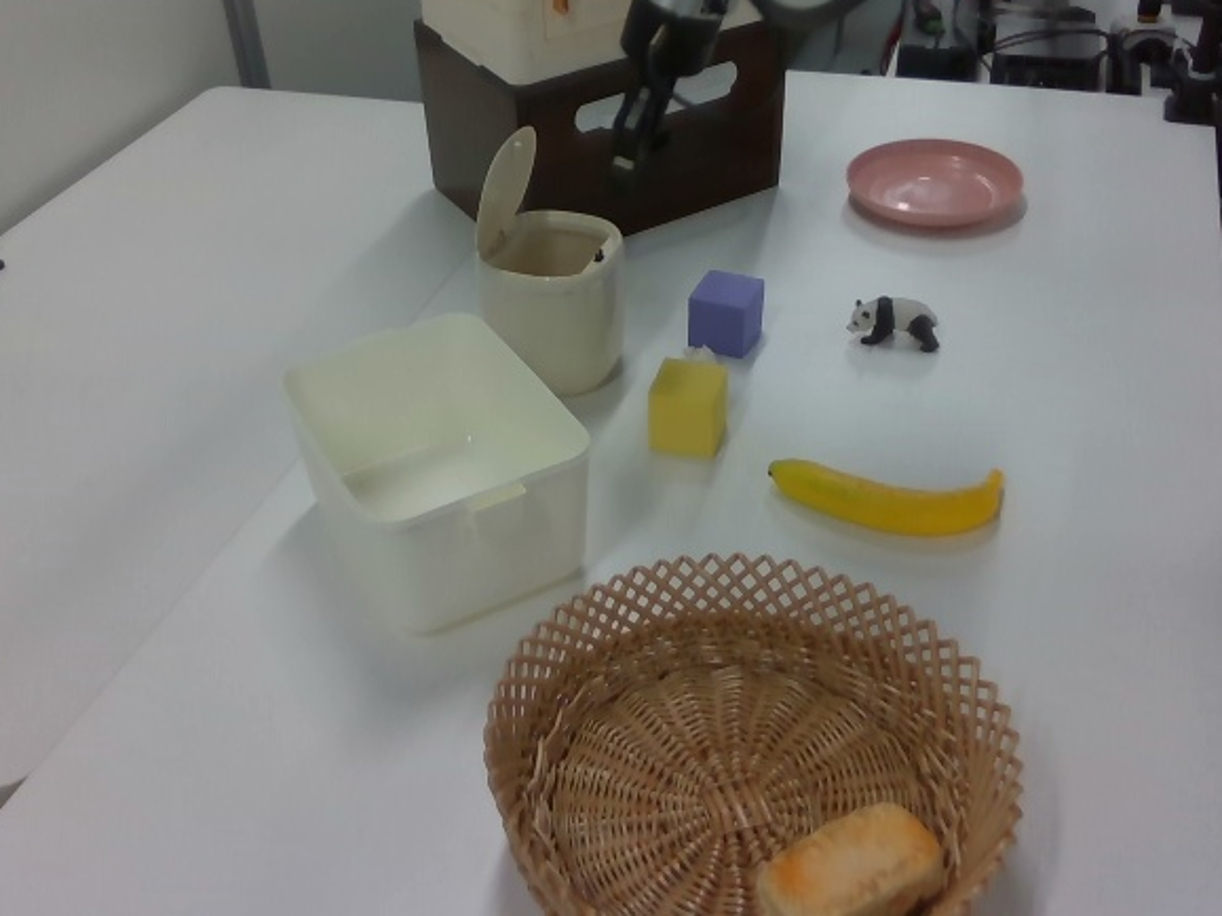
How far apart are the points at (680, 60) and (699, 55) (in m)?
0.017
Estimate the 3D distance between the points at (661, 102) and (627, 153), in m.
0.051
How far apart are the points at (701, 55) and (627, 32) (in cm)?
6.2
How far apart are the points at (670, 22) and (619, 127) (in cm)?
9.2
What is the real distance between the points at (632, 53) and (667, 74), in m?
0.034
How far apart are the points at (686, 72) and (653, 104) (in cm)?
3.7
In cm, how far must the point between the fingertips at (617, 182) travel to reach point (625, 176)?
2.4
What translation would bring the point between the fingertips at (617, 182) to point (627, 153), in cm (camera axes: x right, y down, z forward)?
0.6, -1.5, -5.7
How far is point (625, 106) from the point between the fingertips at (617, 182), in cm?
8.4
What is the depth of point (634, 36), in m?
1.024
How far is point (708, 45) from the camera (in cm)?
102.5
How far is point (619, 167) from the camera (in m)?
1.117
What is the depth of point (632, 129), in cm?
103.9
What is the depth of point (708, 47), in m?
1.027
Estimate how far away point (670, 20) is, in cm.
103.2
